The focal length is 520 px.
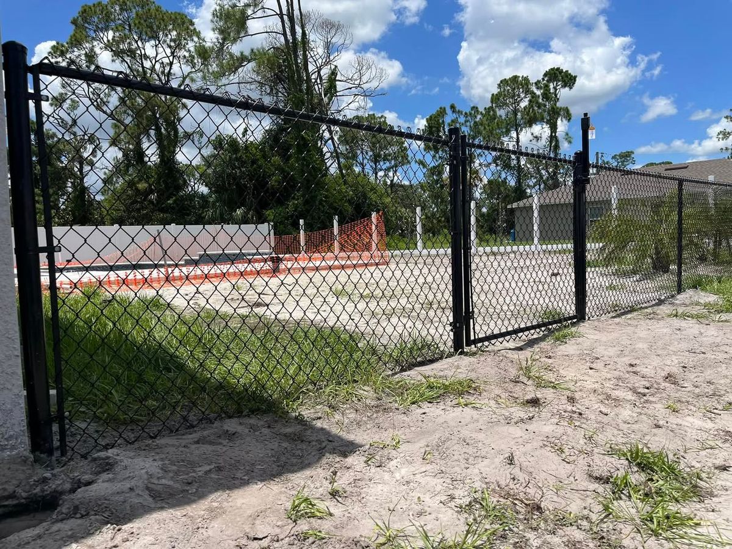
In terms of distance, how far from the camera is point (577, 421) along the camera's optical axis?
2625 millimetres

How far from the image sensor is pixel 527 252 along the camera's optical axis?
24.5 ft

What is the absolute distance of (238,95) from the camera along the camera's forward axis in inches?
108

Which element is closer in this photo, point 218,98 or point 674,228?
point 218,98

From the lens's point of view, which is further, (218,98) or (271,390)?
(271,390)

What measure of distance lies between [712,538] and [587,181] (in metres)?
3.76

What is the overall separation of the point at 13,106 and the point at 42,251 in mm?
565

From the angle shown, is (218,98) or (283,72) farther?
(283,72)

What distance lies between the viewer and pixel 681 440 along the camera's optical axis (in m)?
2.43

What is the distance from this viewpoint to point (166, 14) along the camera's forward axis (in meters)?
25.3

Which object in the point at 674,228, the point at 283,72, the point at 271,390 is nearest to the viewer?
the point at 271,390

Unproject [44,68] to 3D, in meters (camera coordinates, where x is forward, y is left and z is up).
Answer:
(2.07, 1.28, 0.82)

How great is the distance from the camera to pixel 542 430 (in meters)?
2.51

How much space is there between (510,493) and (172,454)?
1438 millimetres

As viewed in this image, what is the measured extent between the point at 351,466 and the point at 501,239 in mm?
3437

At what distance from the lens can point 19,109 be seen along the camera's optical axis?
6.59 ft

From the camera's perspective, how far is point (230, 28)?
25109 mm

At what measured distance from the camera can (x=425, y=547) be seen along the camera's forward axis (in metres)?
1.64

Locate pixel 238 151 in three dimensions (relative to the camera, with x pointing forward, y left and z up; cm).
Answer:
(333, 81, 79)

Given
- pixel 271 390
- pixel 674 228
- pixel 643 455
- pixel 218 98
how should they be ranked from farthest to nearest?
pixel 674 228
pixel 271 390
pixel 218 98
pixel 643 455

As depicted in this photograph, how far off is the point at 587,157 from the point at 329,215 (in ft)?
15.6

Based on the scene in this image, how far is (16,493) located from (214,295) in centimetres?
637

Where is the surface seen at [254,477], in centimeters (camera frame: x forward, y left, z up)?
(212, 46, -83)
